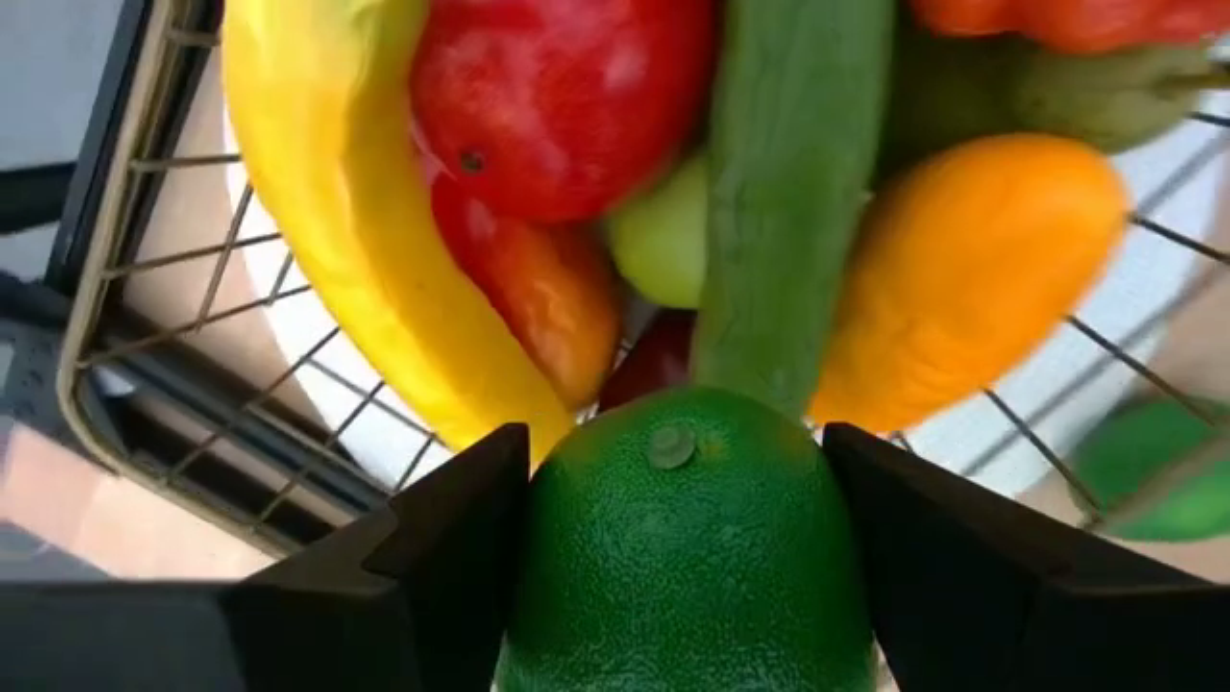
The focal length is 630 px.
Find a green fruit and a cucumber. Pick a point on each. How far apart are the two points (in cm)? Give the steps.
Green fruit: at (688, 587), depth ~ 7.6 cm
Cucumber: at (800, 93), depth ~ 11.7 cm
Difference in the image plane ~ 8.2 cm
Depth difference = 11.7 - 7.6 = 4.1 cm
Total distance = sqrt(difference in the image plane**2 + depth difference**2) = sqrt(8.2**2 + 4.1**2) = 9.2 cm
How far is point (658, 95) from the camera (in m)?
0.134
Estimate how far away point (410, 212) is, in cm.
14.9
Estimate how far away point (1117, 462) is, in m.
0.237
